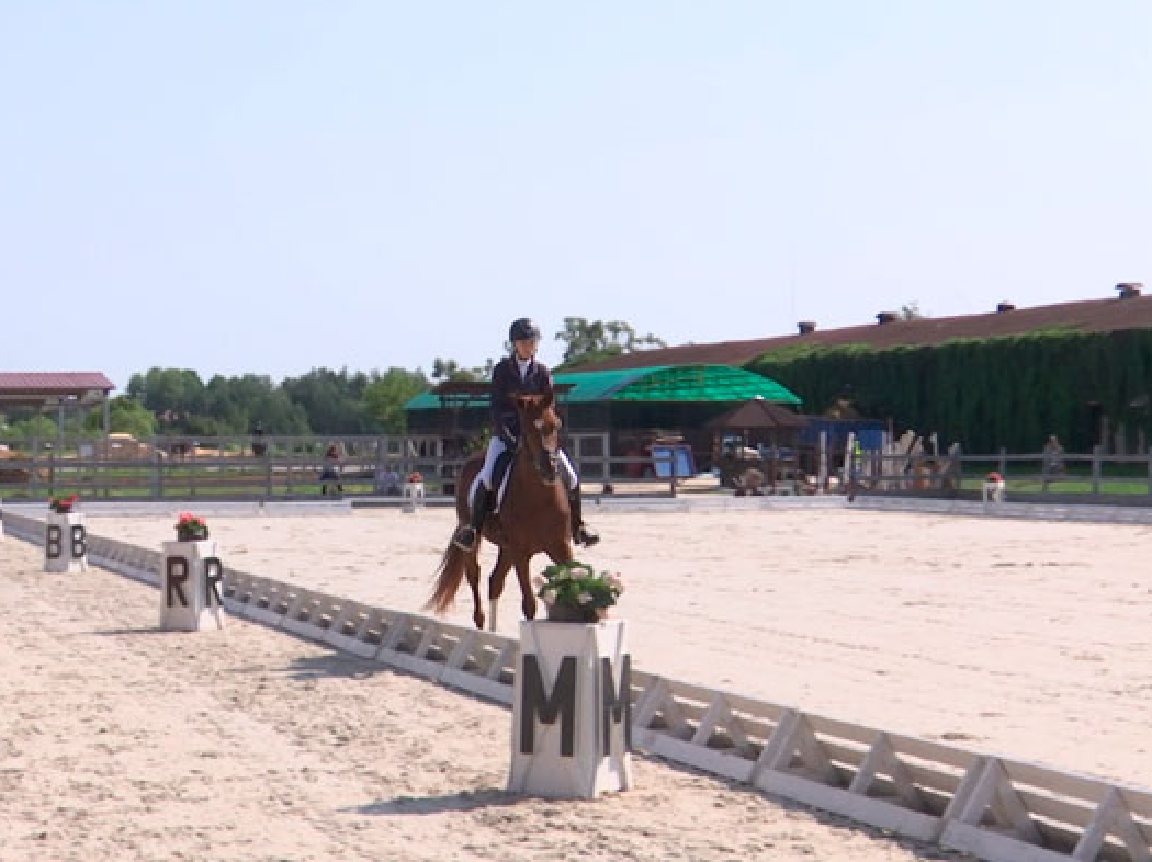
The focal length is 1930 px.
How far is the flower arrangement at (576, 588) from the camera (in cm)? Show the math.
Edge pixels: (538, 592), (623, 592)
Real size ≈ 36.0 cm
Size in pixels = 623 - 538 = 85 px
Distance from the camera = focal length × real size / size in pixels = 1930 × 36.0 / 85 = 817.4 cm
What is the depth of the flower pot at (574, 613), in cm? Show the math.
Edge pixels: (546, 612), (609, 616)
Real size ≈ 26.5 cm
Size in pixels = √((609 - 546)² + (616 - 612)²) = 63 px
Distance from the camera = focal length × real size / size in pixels = 1930 × 26.5 / 63 = 811.8 cm
